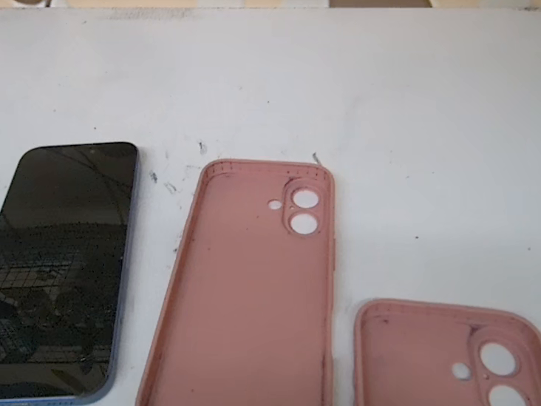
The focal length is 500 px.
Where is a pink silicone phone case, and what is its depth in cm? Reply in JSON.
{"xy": [236, 383], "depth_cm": 20.0}
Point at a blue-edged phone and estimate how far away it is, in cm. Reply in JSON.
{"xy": [39, 327], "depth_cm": 21.5}
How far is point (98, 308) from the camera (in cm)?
22.0
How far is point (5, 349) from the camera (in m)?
0.209
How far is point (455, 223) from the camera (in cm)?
25.9
